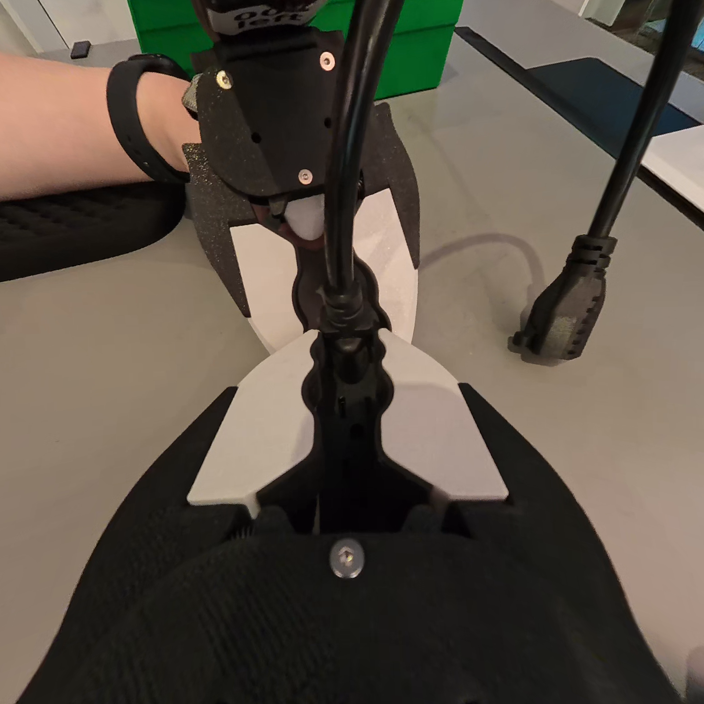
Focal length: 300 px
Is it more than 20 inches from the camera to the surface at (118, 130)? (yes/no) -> No.
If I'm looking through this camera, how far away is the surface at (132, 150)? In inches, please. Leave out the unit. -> 7.7
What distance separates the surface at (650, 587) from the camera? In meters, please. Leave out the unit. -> 0.128
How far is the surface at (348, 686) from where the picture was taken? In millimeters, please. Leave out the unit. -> 38
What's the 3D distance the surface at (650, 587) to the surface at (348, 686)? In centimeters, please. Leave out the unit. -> 16.9
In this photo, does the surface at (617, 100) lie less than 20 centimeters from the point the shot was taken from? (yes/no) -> No.
